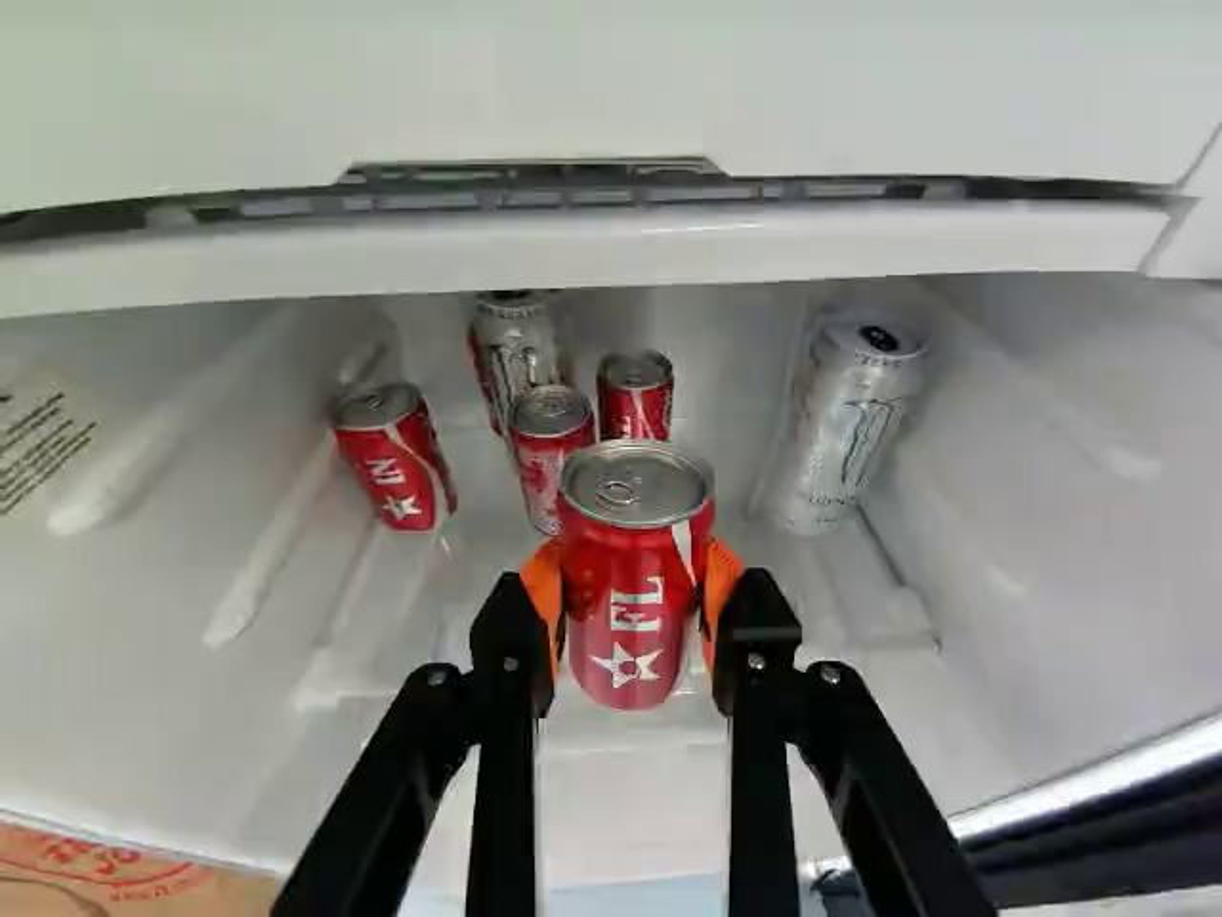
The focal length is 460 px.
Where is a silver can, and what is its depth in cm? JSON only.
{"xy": [860, 377], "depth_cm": 26.9}
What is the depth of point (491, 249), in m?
0.117
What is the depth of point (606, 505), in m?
0.170
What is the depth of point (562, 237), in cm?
11.6
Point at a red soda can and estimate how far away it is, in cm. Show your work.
Location: (634, 381)
Edges: (598, 395), (671, 395)
Span in pixels = 671 - 598 = 73 px
Actual span: about 5.3 cm
Distance = focal length * actual span / span in pixels = 460 * 5.3 / 73 = 33.4 cm
